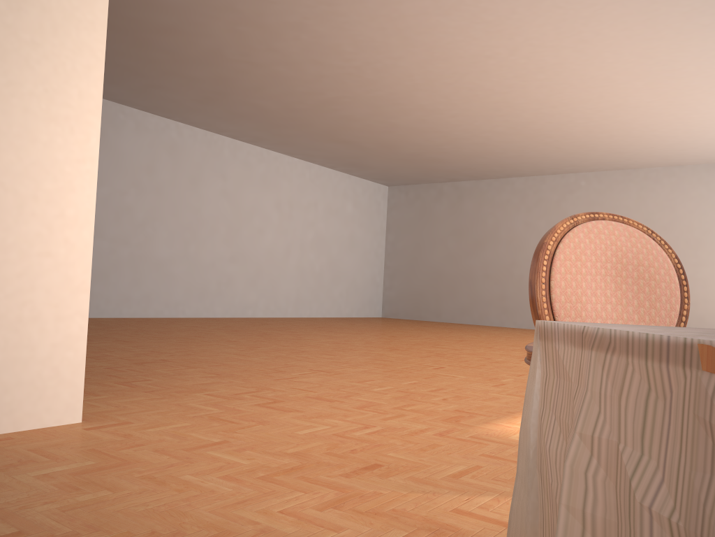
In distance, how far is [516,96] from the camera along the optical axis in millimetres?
9981

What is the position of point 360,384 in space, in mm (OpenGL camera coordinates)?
(24, -836, -4763)

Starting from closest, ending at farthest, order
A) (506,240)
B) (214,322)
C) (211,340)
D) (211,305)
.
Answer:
(211,340), (214,322), (211,305), (506,240)

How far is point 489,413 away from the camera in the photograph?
3843 millimetres

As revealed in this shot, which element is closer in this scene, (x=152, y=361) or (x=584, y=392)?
(x=584, y=392)

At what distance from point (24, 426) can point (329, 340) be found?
628cm

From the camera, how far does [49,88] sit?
287cm

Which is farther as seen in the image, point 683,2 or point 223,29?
point 223,29

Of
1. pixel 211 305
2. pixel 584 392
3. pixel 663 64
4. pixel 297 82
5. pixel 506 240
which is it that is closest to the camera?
pixel 584 392

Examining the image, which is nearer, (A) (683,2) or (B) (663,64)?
(A) (683,2)

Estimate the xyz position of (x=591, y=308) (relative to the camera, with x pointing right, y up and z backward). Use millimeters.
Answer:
(531, -72, -1404)

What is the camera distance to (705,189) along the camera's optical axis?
45.5 feet

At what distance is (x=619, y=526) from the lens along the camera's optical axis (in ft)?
2.18

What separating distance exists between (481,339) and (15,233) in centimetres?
907

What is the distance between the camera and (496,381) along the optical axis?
5.39 metres

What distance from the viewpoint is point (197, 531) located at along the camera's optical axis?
1.77 metres

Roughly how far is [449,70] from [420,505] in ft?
26.1

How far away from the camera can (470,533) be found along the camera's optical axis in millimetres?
1866

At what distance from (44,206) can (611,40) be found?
7.16 meters

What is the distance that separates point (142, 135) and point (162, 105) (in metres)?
0.85

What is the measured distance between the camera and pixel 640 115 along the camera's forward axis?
10621 mm

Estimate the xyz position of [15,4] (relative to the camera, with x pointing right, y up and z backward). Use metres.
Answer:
(-1.51, 1.20, -2.74)

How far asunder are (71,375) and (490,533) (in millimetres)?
2124
